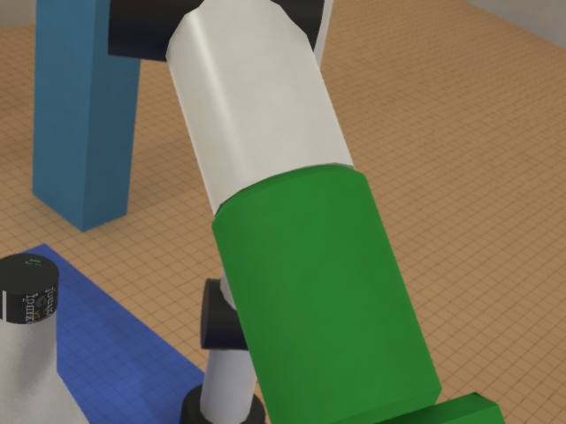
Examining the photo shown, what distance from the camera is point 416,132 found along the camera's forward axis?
2.754 m

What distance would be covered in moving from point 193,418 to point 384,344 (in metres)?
0.512

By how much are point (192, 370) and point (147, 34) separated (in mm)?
582

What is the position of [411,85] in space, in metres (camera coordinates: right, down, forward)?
(0.451, -0.445, 3.066)

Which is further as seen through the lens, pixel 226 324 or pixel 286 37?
pixel 226 324

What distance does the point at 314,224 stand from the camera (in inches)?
8.35

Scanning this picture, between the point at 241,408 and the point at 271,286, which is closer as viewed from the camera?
the point at 271,286

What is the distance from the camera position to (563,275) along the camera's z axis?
2.215 metres

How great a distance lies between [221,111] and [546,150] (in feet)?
8.961

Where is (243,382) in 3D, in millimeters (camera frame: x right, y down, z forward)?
(-30, 131, 668)

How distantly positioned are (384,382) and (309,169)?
0.182ft

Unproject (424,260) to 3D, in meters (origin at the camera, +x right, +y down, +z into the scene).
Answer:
(0.349, 0.119, 2.162)

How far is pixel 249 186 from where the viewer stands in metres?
0.220

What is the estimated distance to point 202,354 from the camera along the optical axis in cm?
174.4

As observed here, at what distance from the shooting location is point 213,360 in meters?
0.663

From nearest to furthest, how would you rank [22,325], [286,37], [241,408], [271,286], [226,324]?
[271,286]
[286,37]
[22,325]
[226,324]
[241,408]

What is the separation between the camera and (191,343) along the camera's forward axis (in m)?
1.766

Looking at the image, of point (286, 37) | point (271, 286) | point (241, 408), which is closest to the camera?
point (271, 286)

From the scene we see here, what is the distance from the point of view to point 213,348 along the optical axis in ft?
2.106

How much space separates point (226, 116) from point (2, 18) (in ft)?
9.347

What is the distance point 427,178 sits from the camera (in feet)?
8.251
